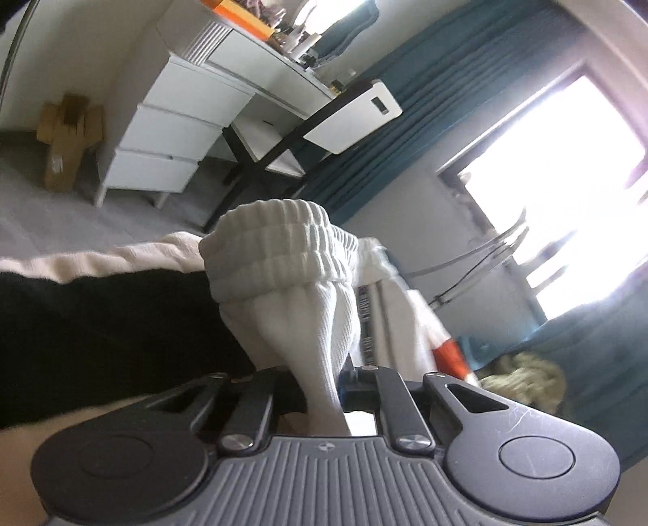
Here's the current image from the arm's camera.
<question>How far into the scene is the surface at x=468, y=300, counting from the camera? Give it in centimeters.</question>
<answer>Depth: 152.1 centimeters.</answer>
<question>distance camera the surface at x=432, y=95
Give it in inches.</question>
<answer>I'd say 54.0 inches.</answer>
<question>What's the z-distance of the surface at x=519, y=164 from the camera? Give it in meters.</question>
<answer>Roughly 1.420 meters.</answer>
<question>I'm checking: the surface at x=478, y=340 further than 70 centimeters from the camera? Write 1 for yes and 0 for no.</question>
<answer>1</answer>
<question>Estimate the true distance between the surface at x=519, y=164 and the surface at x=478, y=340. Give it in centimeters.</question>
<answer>It's about 106.0 centimeters.</answer>
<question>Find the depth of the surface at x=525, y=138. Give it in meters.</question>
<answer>About 1.362 meters from the camera.</answer>
